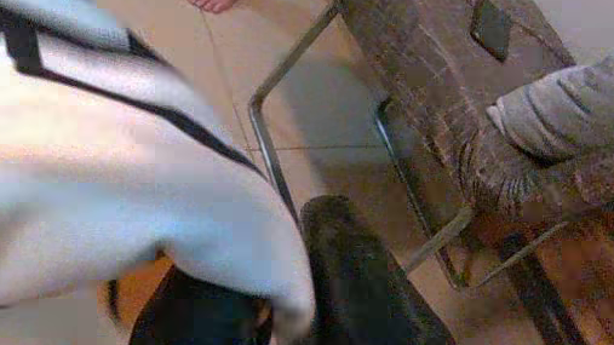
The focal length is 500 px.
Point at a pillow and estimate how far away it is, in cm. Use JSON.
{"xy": [562, 115], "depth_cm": 64.9}
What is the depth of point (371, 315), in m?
0.062
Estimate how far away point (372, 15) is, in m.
0.758
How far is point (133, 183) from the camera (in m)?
0.061
